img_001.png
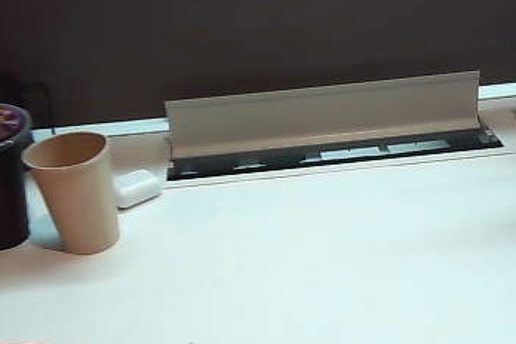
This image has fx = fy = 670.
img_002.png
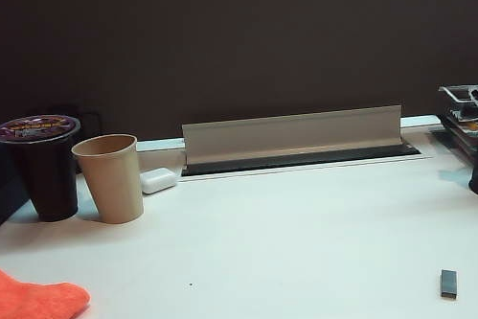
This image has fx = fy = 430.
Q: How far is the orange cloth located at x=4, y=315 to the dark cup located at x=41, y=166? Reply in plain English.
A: approx 19.3 centimetres
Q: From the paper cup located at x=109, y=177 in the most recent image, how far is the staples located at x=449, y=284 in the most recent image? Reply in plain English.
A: 37.8 centimetres or so.
